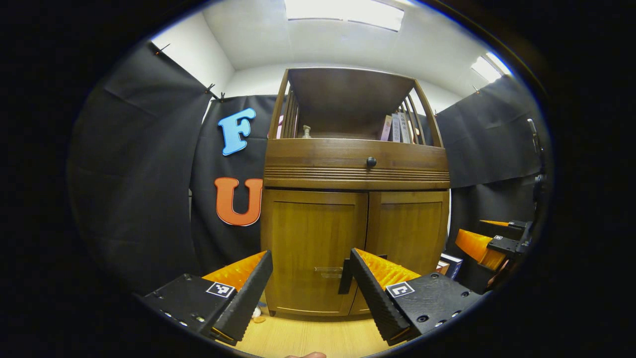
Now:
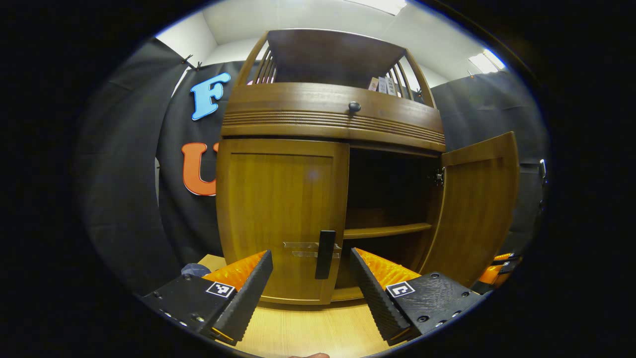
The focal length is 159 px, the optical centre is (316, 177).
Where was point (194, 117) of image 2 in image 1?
[224, 152]
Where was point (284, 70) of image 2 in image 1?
[305, 110]
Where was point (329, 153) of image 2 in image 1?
[352, 202]
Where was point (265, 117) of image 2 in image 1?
[299, 172]
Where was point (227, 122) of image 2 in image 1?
[268, 175]
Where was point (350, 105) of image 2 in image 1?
[367, 160]
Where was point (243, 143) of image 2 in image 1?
[284, 194]
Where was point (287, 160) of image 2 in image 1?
[320, 208]
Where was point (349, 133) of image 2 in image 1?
[367, 184]
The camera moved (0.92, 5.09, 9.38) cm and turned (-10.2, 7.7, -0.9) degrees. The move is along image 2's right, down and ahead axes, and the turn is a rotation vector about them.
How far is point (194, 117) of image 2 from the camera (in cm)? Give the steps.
In image 1: (224, 152)
Lens distortion: too large to triangulate
Depth ≈ 61.0 cm
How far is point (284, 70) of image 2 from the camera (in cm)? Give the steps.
In image 1: (305, 110)
Lens distortion: too large to triangulate
Depth ≈ 62.9 cm
